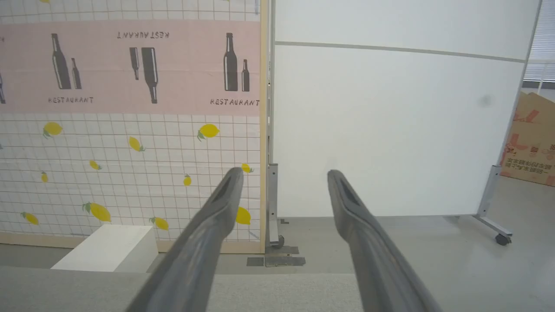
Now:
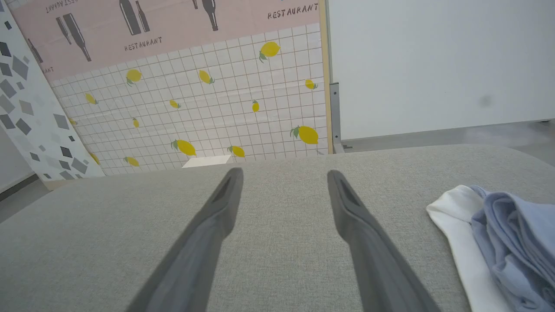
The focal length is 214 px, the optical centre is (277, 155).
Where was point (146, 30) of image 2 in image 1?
[77, 87]
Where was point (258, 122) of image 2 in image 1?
[188, 197]
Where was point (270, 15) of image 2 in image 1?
[213, 101]
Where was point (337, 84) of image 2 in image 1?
[276, 165]
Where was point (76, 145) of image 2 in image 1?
out of view
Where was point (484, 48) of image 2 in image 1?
[401, 153]
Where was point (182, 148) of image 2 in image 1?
[95, 212]
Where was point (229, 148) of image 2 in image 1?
[151, 219]
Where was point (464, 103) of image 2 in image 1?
[385, 196]
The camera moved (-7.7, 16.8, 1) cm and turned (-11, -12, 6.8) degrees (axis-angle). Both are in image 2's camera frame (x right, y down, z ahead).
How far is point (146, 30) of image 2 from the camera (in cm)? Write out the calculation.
In image 1: (77, 87)
Lens distortion: too large to triangulate
Estimated depth ≈ 80.8 cm
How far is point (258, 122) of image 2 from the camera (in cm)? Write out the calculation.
In image 1: (188, 197)
Lens distortion: small
Without the rotation = (188, 197) rotated by (11, 12, -6.8) degrees = (241, 161)
Parallax in y = 161 − 122 = 39 px
Pixels from centre = 161 − 155 = 6 px
Depth = (focal length × move down − pixels from centre × move ahead) ÷ parallax = (214 × 16.8 − 6 × 1) ÷ 39 = (3595.2 − 6) ÷ 39 = 3589.2 ÷ 39 = 92.0 cm
